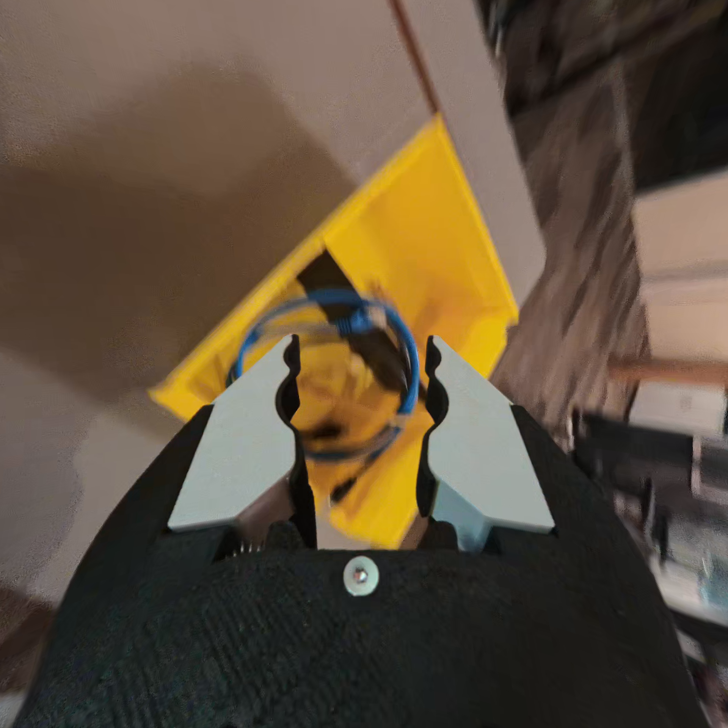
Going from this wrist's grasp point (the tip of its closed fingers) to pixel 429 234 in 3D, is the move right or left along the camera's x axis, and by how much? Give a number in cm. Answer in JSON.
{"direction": "right", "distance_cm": 7.1}

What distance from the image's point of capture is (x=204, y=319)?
0.250 metres

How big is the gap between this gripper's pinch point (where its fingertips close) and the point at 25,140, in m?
0.238

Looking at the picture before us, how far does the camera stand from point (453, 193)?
0.927 feet

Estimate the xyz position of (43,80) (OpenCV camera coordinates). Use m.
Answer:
(-0.195, -0.173, 0.186)

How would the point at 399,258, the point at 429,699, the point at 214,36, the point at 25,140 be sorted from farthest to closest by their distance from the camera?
the point at 399,258 → the point at 214,36 → the point at 25,140 → the point at 429,699

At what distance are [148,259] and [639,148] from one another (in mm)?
4251

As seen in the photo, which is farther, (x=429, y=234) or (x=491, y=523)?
(x=429, y=234)

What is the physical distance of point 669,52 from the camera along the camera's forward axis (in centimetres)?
238.7

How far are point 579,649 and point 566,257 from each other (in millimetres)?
2801

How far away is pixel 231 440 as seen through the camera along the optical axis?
0.080m

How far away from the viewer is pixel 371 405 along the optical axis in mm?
354

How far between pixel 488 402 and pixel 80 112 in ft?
0.982

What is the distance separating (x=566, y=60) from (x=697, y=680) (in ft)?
14.829

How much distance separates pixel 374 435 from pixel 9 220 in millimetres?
288

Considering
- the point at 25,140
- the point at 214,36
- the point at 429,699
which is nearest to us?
the point at 429,699

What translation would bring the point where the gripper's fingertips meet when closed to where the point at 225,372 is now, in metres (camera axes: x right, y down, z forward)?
(-0.117, 0.021, 0.106)

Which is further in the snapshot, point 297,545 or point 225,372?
point 225,372

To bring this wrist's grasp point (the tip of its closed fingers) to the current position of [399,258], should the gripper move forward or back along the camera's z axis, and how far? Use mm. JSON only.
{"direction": "forward", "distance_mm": 212}

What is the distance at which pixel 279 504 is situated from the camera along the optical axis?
6.9cm

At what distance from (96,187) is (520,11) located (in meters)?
2.342

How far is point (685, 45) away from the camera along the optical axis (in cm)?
231.6

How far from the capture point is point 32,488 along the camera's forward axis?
0.196m

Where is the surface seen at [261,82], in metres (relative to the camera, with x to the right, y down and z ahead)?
(-0.088, -0.241, 0.262)

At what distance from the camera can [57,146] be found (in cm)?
19.2

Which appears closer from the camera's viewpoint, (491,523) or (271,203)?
(491,523)

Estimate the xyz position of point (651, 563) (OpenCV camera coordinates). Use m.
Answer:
(1.918, 1.329, 2.037)
